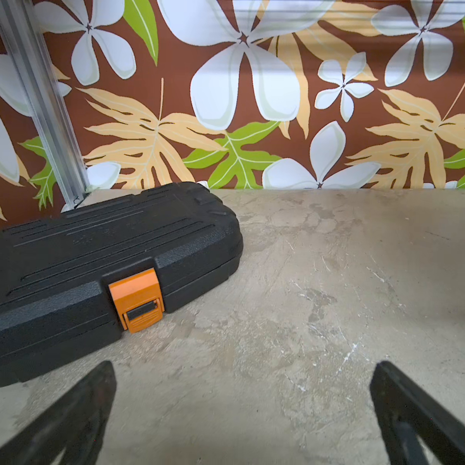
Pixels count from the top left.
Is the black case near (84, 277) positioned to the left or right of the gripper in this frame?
left

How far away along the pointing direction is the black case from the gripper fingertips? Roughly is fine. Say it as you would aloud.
ten centimetres

